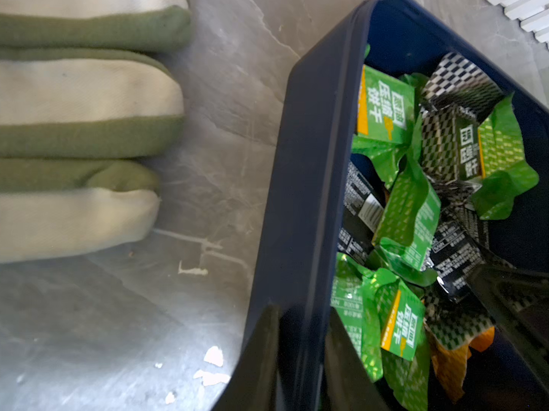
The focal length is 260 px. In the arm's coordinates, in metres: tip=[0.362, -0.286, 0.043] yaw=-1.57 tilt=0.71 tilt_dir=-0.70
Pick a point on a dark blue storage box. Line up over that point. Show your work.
Dark blue storage box: pixel (410, 40)
Where the gripper would land: (265, 293)
Gap right in the picture: about 0.062 m
Gap up in the picture: about 0.114 m
Picture right, in the arm's axes = (cos(yaw), sin(yaw)) = (cos(-1.57), sin(-1.57)) = (0.001, -1.000)
Picture up, in the arm's axes = (-sin(yaw), cos(yaw)) = (1.000, 0.001)
Move = gap right * picture right + gap up * picture up = 0.062 * (0.001, -1.000) + 0.114 * (1.000, 0.001) = (0.114, -0.062) m
New position = tip + move = (0.362, -0.286) + (0.114, -0.062) = (0.476, -0.348) m
Length of the move = sqrt(0.114^2 + (-0.062)^2) = 0.130 m
Lined up before moving (within 0.02 m)? 0.130 >= 0.02, so no
